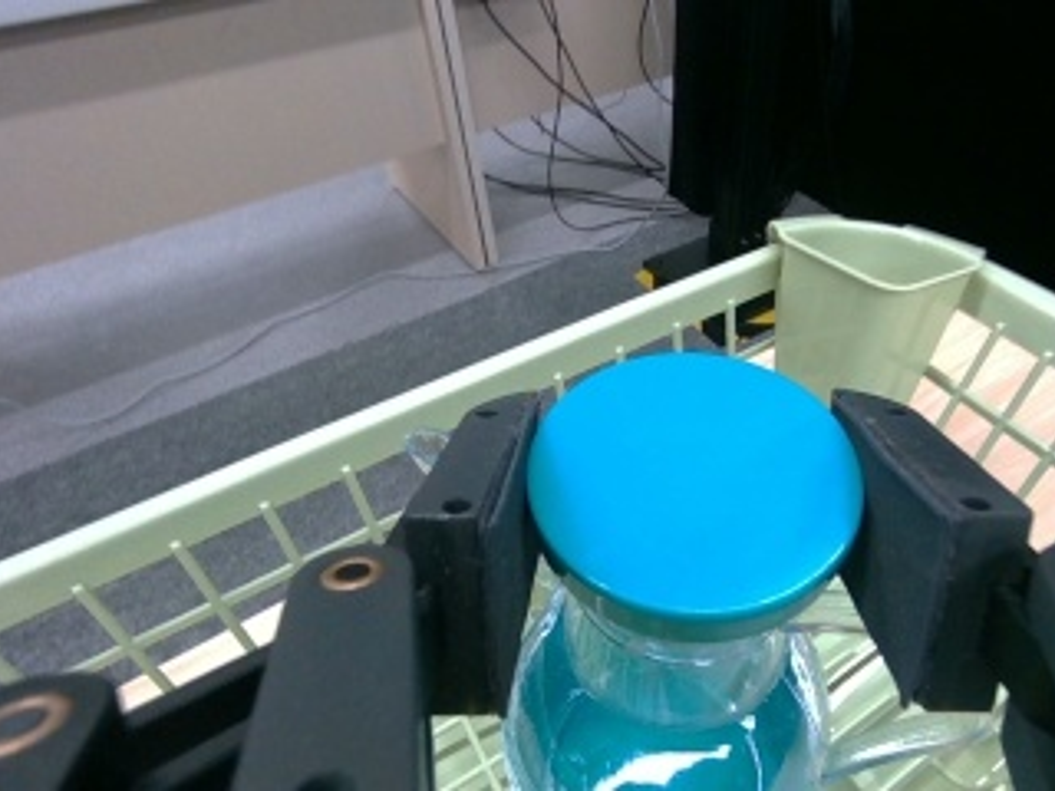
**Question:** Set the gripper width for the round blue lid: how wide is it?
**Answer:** about 0.038 m

